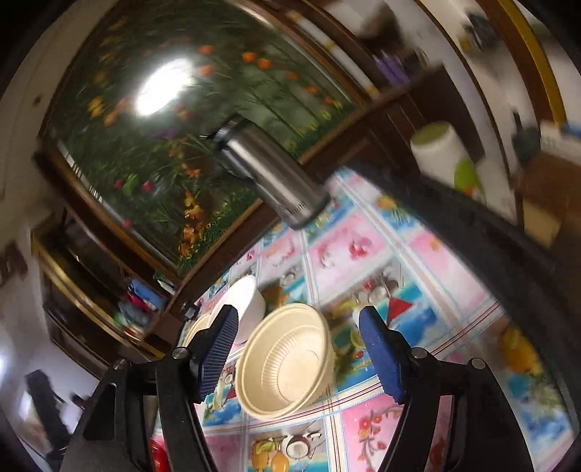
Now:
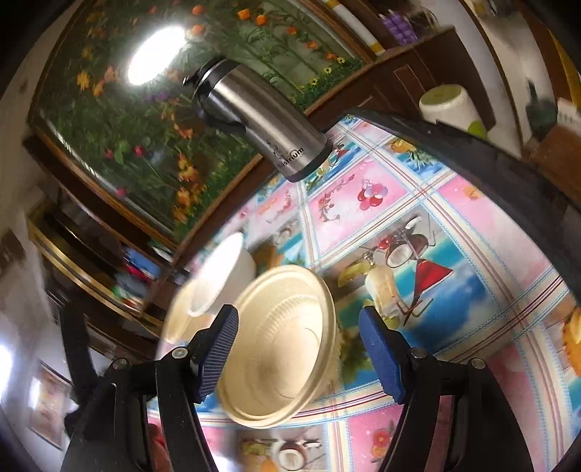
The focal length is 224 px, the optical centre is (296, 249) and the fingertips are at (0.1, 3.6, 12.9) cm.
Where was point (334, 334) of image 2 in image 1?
[329, 352]
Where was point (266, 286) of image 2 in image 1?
[276, 320]
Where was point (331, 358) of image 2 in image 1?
[327, 368]
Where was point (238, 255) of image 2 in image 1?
[253, 294]
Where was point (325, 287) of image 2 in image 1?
[323, 318]
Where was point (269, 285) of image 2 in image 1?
[278, 319]
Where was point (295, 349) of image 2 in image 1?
[300, 366]
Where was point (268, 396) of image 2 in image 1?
[279, 402]
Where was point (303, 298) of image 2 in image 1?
[306, 327]
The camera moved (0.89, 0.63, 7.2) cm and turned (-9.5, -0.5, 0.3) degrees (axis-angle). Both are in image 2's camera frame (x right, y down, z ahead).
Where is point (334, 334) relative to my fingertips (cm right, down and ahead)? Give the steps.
Same point in image 1: (329, 352)
Lens distortion: too large to triangulate
Depth ≈ 13.1 cm
Right of the camera ≈ 2.4 cm
Down from the camera ≈ 5.3 cm
Offset = (right, down, depth) - fingertips = (2.4, 5.3, 13.1) - (0.1, 3.6, 12.9) = (2.3, 1.7, 0.2) cm
Is that point where the fingertips would close? maybe
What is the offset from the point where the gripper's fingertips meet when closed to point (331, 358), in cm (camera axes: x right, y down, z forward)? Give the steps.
Same point in image 1: (327, 368)
Lens distortion: too large to triangulate
Depth ≈ 12.6 cm
Right of the camera ≈ 2.2 cm
Down from the camera ≈ 6.7 cm
Offset = (right, down, depth) - fingertips = (2.2, 6.7, 12.6) - (0.1, 3.6, 12.9) = (2.1, 3.1, -0.3) cm
Is that point where the fingertips would close? no
